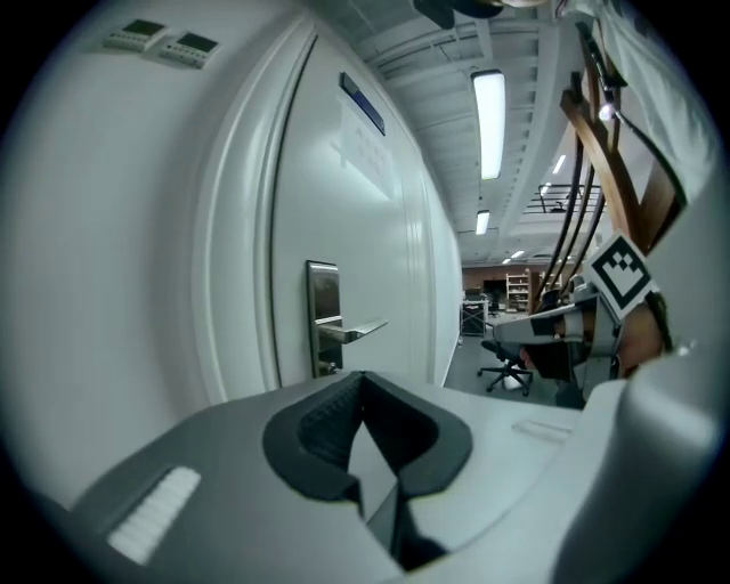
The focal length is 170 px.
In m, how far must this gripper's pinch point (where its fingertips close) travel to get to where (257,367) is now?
0.174

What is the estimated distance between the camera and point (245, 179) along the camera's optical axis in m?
0.175

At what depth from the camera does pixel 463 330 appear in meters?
3.141

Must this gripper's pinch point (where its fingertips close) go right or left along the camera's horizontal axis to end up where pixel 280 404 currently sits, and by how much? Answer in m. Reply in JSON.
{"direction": "left", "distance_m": 0.045}

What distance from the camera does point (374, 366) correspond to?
0.438 m

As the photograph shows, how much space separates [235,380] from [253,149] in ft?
0.998

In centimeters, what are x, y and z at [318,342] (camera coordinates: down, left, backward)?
(8.5, 7.2, -27.4)

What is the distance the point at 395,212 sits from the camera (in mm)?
581

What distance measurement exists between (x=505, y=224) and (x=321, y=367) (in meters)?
3.935

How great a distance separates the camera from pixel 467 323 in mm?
3094

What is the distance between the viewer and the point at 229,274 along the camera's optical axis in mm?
168

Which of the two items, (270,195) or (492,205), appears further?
(492,205)

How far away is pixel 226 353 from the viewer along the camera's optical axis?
157 millimetres

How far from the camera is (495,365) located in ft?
5.920

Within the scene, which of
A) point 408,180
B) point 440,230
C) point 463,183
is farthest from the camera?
point 463,183

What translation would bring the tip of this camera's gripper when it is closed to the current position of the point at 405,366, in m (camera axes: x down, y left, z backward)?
(0.239, -0.159, -0.519)

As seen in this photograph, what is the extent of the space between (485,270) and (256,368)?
15.350 ft

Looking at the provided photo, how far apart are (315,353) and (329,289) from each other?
11.2 cm

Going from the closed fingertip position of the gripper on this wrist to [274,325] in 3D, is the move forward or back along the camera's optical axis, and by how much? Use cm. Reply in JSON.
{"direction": "forward", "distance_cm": 11.4}

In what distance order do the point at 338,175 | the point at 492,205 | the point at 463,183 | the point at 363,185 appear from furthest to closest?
the point at 492,205 → the point at 463,183 → the point at 363,185 → the point at 338,175

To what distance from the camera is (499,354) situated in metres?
1.375

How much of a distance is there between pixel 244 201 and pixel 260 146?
0.326 ft

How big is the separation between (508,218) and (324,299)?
371.4 centimetres

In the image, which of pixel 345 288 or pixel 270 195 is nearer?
pixel 270 195

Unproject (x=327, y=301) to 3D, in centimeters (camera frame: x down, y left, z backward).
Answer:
(1.7, 6.1, -29.7)

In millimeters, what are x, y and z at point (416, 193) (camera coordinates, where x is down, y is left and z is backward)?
(-540, -297, -844)

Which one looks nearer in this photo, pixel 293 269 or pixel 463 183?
pixel 293 269
